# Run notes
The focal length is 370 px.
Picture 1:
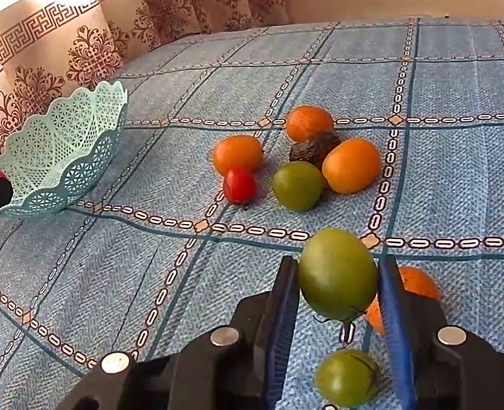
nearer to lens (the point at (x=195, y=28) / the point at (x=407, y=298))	point at (x=407, y=298)
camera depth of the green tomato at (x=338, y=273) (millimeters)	113
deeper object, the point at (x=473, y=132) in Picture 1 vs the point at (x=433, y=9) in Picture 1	point at (x=433, y=9) in Picture 1
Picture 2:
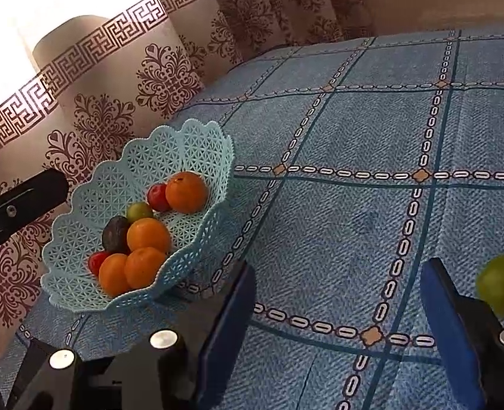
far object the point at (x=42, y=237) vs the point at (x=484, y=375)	point at (x=42, y=237)
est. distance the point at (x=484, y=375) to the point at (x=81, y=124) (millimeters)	589
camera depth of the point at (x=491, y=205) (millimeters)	212
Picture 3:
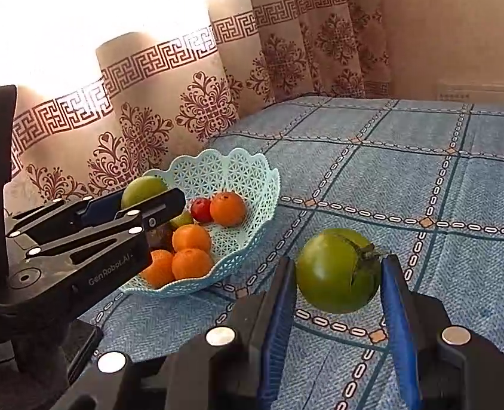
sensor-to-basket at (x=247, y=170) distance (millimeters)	429
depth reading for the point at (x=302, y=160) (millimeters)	472
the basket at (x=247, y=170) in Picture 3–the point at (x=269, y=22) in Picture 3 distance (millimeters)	480
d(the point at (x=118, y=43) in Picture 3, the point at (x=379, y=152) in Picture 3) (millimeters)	461
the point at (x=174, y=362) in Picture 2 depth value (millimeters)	80
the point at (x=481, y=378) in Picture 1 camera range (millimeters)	60
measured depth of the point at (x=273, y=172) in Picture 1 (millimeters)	306
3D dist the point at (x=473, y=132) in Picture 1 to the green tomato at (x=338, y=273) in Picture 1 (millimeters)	225
